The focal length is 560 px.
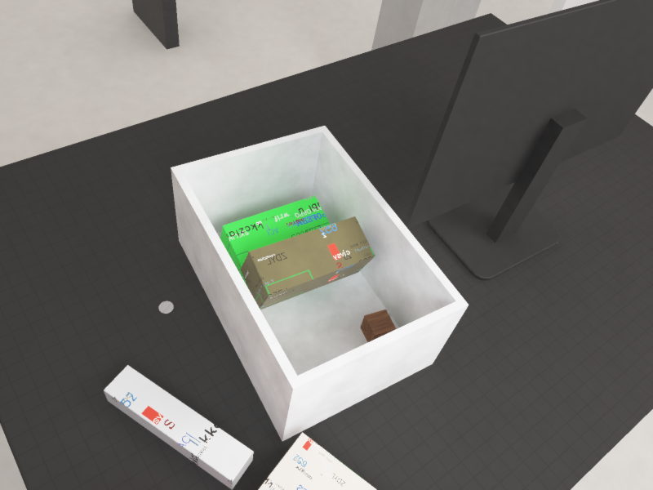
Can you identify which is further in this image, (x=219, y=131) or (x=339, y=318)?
(x=219, y=131)

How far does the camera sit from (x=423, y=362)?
83.2cm

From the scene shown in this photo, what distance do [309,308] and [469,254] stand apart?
0.313 m

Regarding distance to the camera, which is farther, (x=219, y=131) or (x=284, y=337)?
(x=219, y=131)

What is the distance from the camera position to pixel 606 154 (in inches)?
49.27

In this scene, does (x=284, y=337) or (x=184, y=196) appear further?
(x=284, y=337)

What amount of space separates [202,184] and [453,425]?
0.514m

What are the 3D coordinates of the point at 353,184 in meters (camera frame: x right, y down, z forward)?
(0.041, -0.095, 0.877)

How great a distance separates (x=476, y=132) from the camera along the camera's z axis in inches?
29.16

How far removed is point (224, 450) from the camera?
710 mm

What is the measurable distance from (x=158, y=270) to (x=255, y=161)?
235 millimetres

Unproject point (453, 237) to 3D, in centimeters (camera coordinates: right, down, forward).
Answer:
(23.1, -1.4, 102.3)

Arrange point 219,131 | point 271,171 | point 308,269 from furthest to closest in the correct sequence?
1. point 219,131
2. point 271,171
3. point 308,269

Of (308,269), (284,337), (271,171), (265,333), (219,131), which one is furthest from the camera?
(219,131)

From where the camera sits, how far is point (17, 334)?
807 mm

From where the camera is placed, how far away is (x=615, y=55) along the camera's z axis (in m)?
0.803

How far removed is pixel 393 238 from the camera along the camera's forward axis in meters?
0.823

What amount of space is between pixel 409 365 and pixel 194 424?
1.001 feet

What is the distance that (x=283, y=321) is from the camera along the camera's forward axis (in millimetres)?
875

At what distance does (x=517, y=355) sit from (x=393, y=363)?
0.255 metres

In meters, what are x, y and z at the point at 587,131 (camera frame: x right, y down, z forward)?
(0.440, -0.192, 0.951)

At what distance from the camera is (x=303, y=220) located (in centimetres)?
90.8

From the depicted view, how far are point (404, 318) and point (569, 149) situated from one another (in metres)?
0.417
